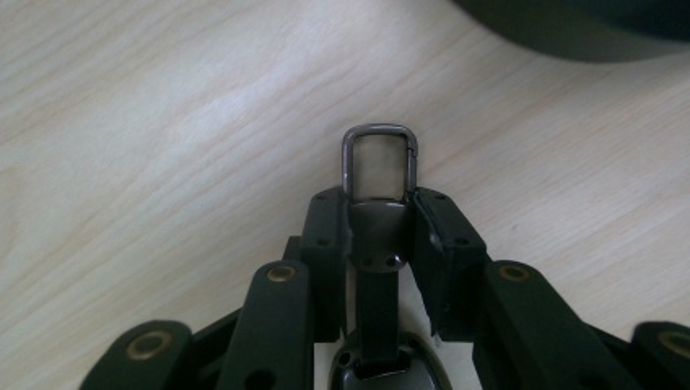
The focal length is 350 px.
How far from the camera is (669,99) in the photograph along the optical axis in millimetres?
107

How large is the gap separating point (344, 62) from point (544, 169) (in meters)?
0.070

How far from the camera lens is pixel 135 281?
110 millimetres

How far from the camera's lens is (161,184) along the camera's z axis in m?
0.104

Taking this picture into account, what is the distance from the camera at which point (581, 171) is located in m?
0.110

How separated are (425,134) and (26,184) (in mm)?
117

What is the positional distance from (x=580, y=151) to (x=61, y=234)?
0.160 m

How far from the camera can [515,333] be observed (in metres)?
0.057

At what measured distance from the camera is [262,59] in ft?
0.320

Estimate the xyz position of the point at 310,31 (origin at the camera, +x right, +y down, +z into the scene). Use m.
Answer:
(-0.010, -0.045, 0.097)

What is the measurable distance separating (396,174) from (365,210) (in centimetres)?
1.7

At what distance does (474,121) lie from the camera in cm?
10.5

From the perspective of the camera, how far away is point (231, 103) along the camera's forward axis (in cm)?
10.0

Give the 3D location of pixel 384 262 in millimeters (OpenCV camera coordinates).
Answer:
(10, 17, 90)

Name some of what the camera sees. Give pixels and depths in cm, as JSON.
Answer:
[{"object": "metal clasp", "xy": [378, 155], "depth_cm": 9.7}, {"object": "dark tray", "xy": [586, 25], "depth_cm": 7.6}]
